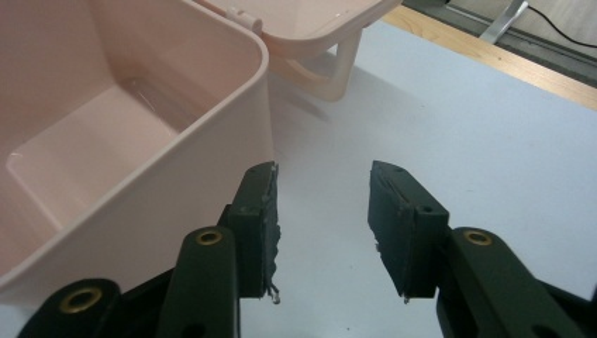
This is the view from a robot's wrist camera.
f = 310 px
Q1. From this vantage point, how far off is the surface at (x=368, y=78)?
1. 32.0 centimetres
2. 68.5 centimetres
3. 14.9 centimetres
A1. 1. 32.0 centimetres

Q2. At what distance from the camera does the surface at (x=539, y=245) appear?
1. 22.9 centimetres
2. 33.6 centimetres
A2. 1. 22.9 centimetres

Q3. Between the surface at (x=393, y=176) and the surface at (x=302, y=268), what's closest to the camera?
1. the surface at (x=302, y=268)
2. the surface at (x=393, y=176)
A3. 2. the surface at (x=393, y=176)

Q4. Is the surface at (x=554, y=196) at a shallower depth than the surface at (x=458, y=279)?
1. Yes
2. No
A4. 2. No

Q5. How far does the surface at (x=282, y=188) lie from the point of view of this shot?
1. 84.7 centimetres
2. 46.4 centimetres
3. 25.4 centimetres
A5. 3. 25.4 centimetres

Q6. Estimate, in the real 3D scene, the distance from the surface at (x=554, y=196) to the surface at (x=368, y=78).
1. 19.4 centimetres
2. 27.9 centimetres
A6. 1. 19.4 centimetres

